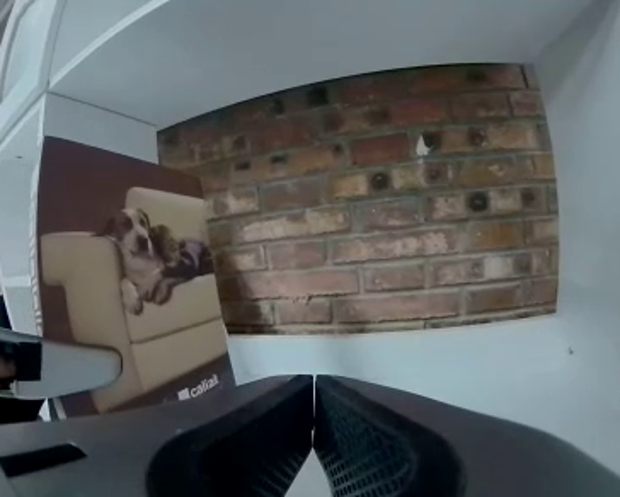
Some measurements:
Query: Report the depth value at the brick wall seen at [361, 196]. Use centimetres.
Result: 45.3 cm
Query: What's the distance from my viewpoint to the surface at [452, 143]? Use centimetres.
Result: 40.3 cm
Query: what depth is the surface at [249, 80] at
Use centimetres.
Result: 35.5 cm
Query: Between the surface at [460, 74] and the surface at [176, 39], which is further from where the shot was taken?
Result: The surface at [460, 74]
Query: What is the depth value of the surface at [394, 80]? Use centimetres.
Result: 41.1 cm
